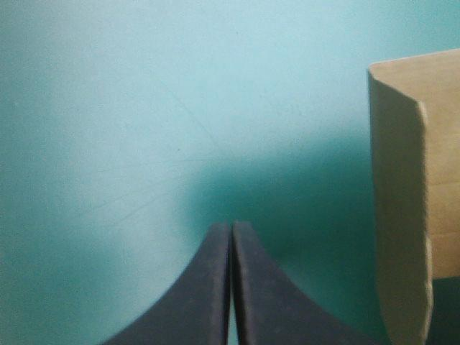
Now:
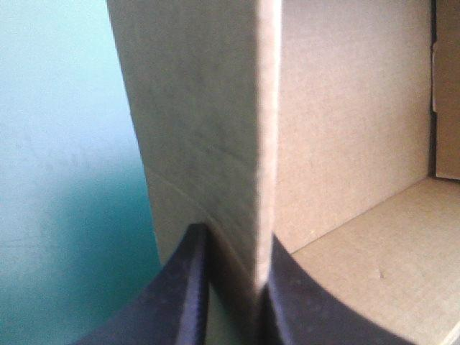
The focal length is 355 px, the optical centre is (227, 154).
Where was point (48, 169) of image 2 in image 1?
[285, 106]
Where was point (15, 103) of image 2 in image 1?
[263, 55]
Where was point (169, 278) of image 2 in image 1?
on the gripper
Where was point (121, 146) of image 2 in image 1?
[328, 92]
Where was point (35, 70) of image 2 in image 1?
[273, 31]
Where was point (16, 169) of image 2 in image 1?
[267, 103]
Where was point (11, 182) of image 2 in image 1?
[265, 113]
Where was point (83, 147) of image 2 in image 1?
[305, 91]
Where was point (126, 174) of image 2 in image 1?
[332, 114]
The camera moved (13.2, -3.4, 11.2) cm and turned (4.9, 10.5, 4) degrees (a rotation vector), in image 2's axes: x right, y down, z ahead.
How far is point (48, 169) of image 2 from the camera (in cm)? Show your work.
In image 1: (285, 106)
Lens distortion: small
Corrected for the turn = (285, 106) rotated by (-4.9, -10.5, -4) degrees = (217, 135)
Shift in x = 217 − 48 = 169 px
Pixels from centre = 217 − 227 = -10 px
Depth = (focal length × move right − pixels from centre × move ahead) / shift = (355 × 13.2 − (-10) × 11.2) / 169 = (4686 − (-112)) / 169 = 4798 / 169 = 28.4 cm
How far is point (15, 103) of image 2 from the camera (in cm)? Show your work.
In image 1: (263, 55)
Lens distortion: small
Corrected for the turn = (263, 55) rotated by (-4.9, -10.5, -4) degrees = (192, 87)
Shift in x = 192 − 15 = 177 px
Pixels from centre = 192 − 227 = -35 px
Depth = (focal length × move right − pixels from centre × move ahead) / shift = (355 × 13.2 − (-35) × 11.2) / 177 = (4686 − (-392)) / 177 = 5078 / 177 = 28.7 cm
